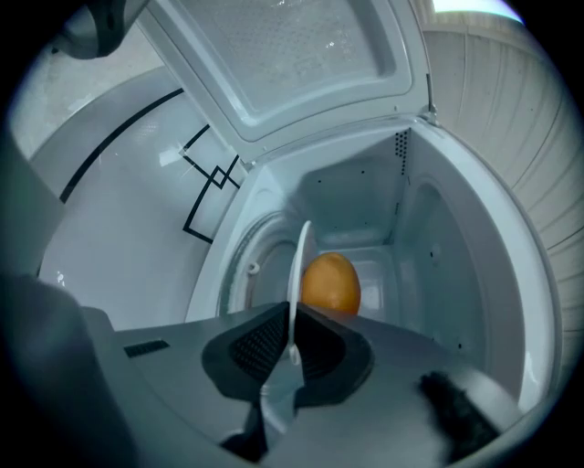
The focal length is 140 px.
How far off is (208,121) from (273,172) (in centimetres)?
10.9

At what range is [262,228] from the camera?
15.8 centimetres

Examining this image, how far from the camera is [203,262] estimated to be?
13.6 centimetres

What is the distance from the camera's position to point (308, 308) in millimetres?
96

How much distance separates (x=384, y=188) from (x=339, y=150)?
0.091 meters

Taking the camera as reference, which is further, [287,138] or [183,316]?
[287,138]

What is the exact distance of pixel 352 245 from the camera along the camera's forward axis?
31.9 cm

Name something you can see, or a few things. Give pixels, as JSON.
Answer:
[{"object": "white plate", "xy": [297, 265]}, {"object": "turntable ring", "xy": [253, 267]}]

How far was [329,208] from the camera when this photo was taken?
239 mm

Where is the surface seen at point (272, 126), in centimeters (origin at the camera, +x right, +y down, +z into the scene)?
(-2.5, -11.9, 13.1)

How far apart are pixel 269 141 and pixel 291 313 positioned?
0.181 meters

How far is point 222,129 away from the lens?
135 mm

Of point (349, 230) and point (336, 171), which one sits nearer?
point (336, 171)

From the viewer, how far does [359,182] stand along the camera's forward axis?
0.579 feet

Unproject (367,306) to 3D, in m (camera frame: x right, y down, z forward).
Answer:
(0.159, 0.161, 0.260)

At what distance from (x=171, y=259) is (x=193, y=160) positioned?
11.1cm

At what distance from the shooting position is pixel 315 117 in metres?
0.117

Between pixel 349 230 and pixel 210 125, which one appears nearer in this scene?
pixel 210 125
